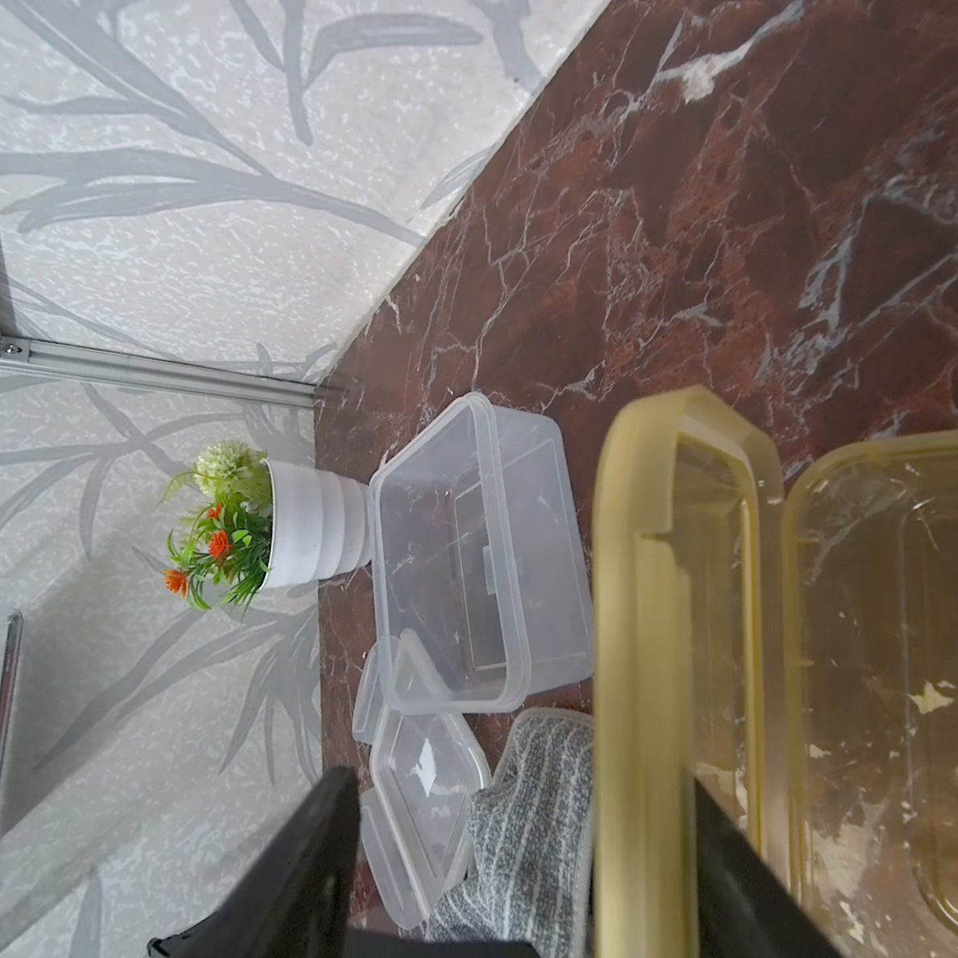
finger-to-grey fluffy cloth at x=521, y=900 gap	217 millimeters
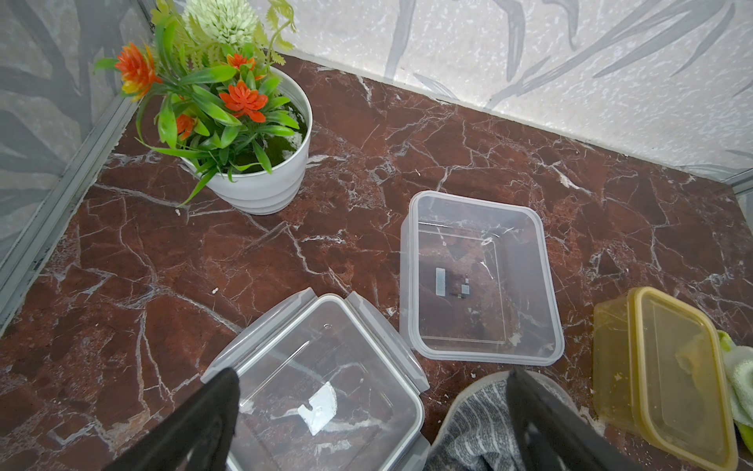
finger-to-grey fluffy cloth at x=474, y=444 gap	233 millimeters
